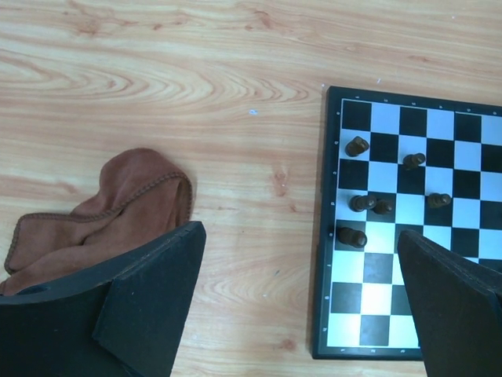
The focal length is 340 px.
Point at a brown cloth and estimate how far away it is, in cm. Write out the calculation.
Position in the image: (140, 207)
Edge pixels: (4, 264), (183, 172)
Size in the image = sqrt((183 - 4)**2 + (264 - 172)**2) = 201 px
Real size ~ 18.8 cm
Distance from the camera = focal length * real size / size in the image = 340 * 18.8 / 201 = 31.8 cm
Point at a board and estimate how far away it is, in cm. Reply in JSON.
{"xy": [463, 133], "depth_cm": 37.2}
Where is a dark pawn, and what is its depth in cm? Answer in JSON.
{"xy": [352, 237], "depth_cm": 31.0}
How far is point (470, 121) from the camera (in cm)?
37.4
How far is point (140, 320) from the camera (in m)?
0.093
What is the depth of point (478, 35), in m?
0.401
